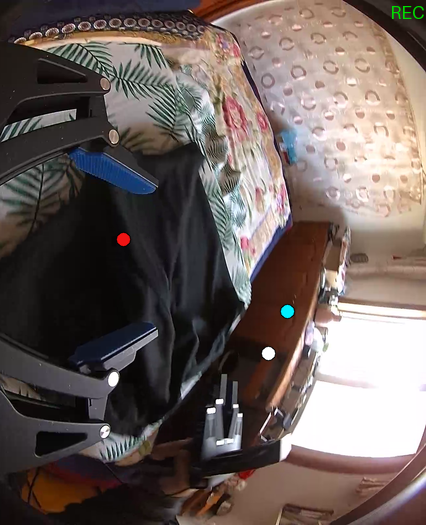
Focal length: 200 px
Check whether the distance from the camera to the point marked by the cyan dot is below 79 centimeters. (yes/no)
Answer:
no
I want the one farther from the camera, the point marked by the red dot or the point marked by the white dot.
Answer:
I'd go with the point marked by the white dot.
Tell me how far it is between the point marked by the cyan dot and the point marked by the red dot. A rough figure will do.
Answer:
Best guess: 135 centimeters.
